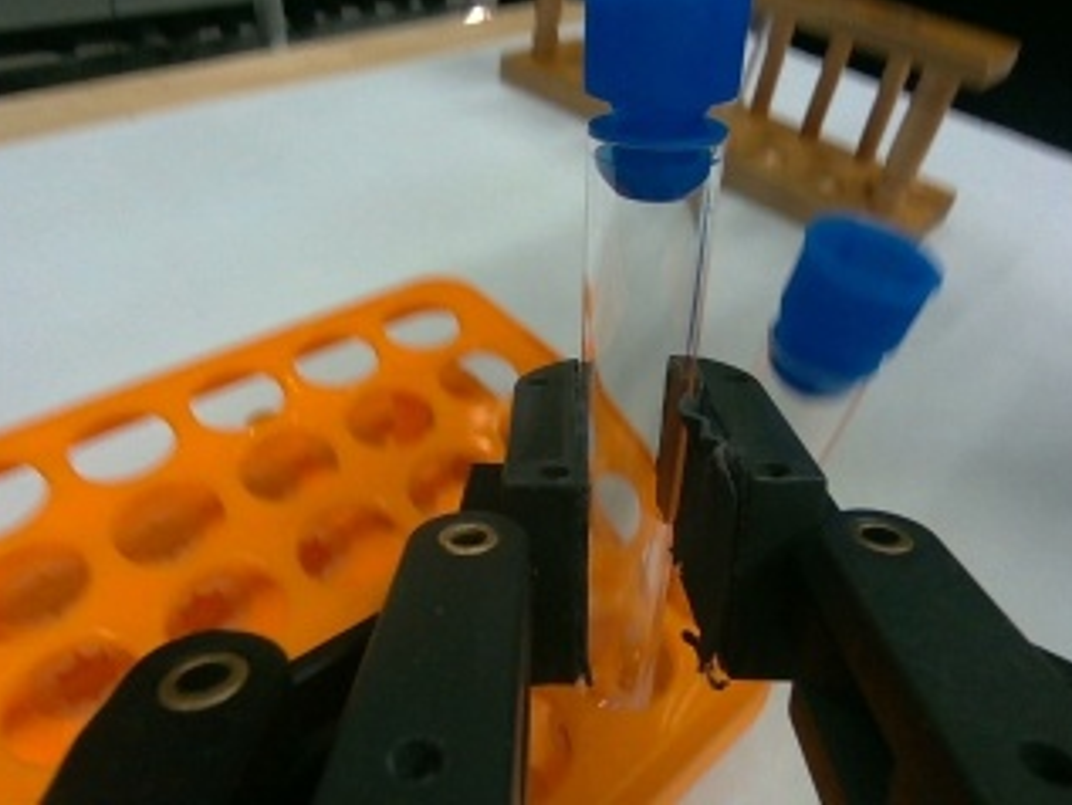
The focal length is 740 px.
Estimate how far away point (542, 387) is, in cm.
9.5
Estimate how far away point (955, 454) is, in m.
0.234
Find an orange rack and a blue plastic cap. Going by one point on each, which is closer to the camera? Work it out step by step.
Orange rack: pixel (211, 502), depth: about 13.4 cm
Blue plastic cap: pixel (864, 285), depth: about 8.2 cm
Compare the depths: 8.2 < 13.4
Closer: blue plastic cap
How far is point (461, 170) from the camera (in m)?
0.335
